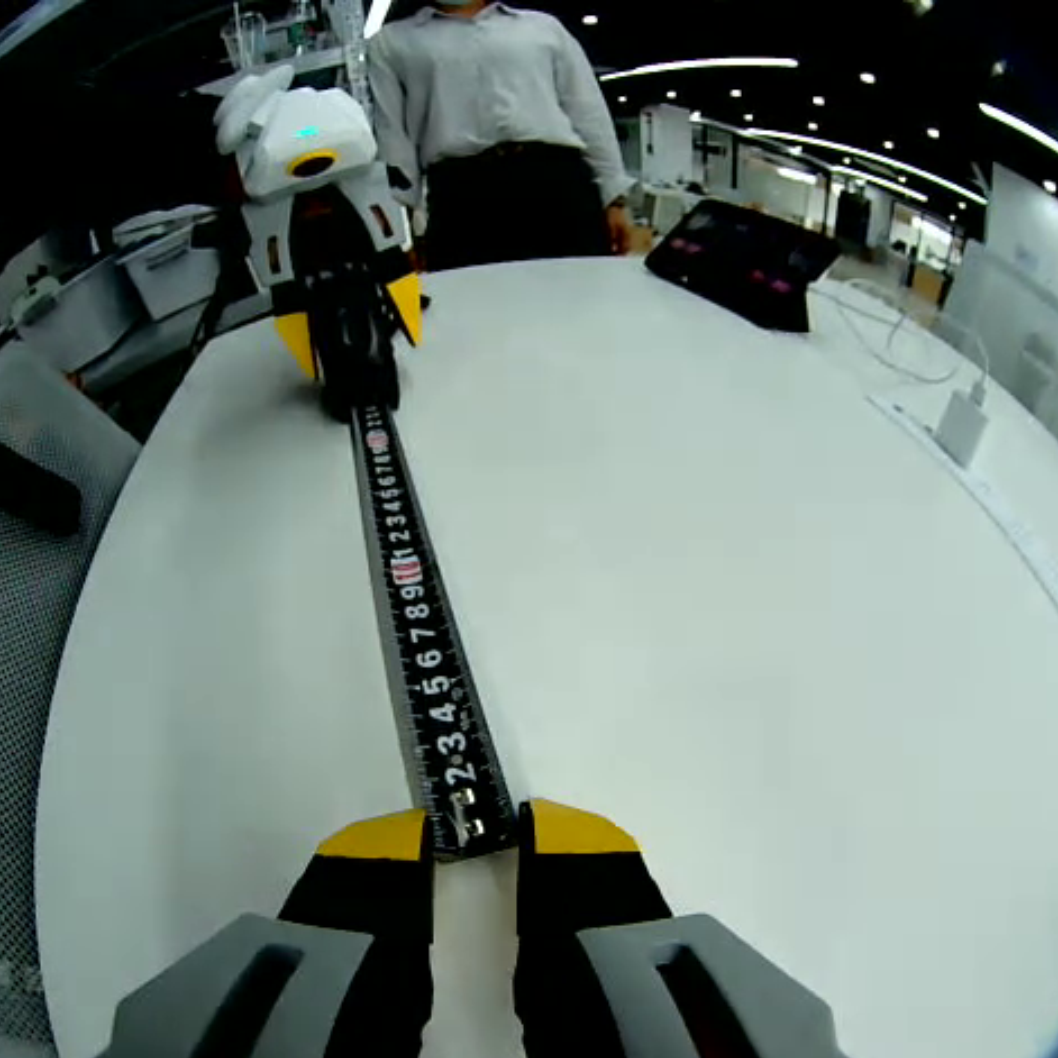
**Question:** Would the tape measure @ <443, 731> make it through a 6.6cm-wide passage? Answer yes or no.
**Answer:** yes

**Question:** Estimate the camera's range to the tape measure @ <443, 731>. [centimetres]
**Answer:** 13.8cm

